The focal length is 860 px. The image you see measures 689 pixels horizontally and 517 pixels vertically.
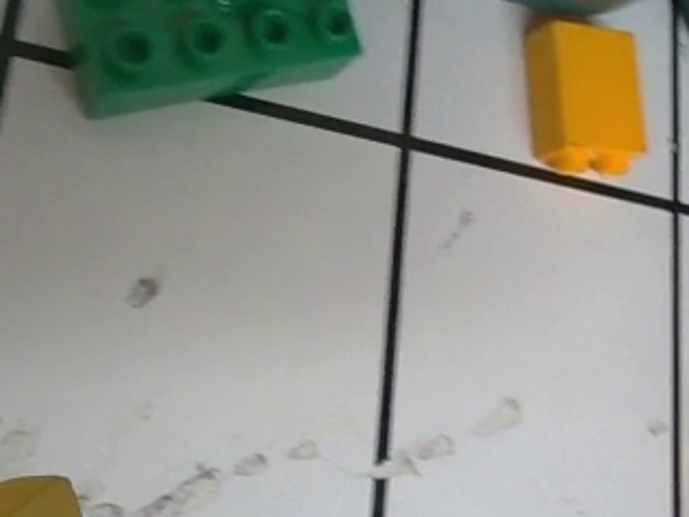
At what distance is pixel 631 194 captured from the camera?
10.32 inches

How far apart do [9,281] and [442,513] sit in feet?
0.384

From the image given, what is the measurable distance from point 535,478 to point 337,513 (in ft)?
0.193

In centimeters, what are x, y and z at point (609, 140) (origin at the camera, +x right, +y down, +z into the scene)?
(7.7, -3.4, 24.1)

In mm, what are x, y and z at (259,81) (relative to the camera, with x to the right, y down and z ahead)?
(-20, -42, 204)

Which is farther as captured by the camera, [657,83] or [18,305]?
[657,83]

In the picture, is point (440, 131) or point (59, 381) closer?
point (59, 381)

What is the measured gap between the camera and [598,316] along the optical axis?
0.250 meters

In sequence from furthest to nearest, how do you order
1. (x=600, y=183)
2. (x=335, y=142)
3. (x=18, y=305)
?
(x=600, y=183)
(x=335, y=142)
(x=18, y=305)

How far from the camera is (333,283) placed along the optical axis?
0.217m

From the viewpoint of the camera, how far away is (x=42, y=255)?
18.9 centimetres

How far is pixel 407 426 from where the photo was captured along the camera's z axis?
220 millimetres

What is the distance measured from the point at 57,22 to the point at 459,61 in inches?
4.22

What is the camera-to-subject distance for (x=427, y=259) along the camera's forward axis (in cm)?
22.9

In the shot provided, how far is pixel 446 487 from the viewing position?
22.2 cm

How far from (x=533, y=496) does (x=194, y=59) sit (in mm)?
143

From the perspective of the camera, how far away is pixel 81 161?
0.640ft
